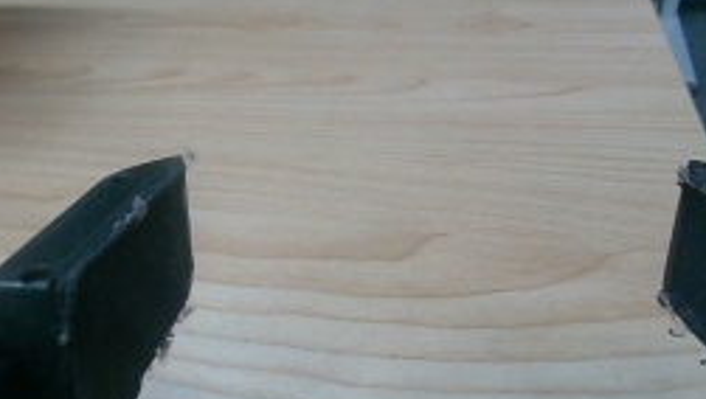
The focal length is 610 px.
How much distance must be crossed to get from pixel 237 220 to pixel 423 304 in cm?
7.1

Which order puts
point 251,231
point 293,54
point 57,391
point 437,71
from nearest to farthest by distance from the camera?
point 57,391
point 251,231
point 437,71
point 293,54

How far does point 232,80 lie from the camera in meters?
0.28

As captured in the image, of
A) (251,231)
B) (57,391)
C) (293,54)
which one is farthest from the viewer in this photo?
(293,54)

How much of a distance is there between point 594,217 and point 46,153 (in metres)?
0.21

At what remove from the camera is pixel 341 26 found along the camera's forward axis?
32.1 centimetres

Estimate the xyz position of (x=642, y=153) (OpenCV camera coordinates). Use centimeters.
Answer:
(10.5, -1.7, 21.8)

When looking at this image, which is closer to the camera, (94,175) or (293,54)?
(94,175)

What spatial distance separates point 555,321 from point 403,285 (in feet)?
0.14

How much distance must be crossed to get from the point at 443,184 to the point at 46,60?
0.23 metres

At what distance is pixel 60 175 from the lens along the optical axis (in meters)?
0.23

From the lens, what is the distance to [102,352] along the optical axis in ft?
0.23

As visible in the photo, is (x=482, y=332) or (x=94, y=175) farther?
(x=94, y=175)

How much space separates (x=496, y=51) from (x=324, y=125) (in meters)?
0.10

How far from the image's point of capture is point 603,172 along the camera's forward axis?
0.21 meters

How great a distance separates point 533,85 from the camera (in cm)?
26.0

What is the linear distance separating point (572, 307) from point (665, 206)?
0.185 feet

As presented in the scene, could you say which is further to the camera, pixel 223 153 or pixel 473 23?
pixel 473 23

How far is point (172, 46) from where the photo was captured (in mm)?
318

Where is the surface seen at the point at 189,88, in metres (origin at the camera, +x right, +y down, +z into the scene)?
(-0.075, -0.051, 0.280)

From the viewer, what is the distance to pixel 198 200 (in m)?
0.22

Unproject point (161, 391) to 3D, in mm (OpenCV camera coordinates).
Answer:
(-48, 48, 157)

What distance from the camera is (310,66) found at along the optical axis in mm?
289
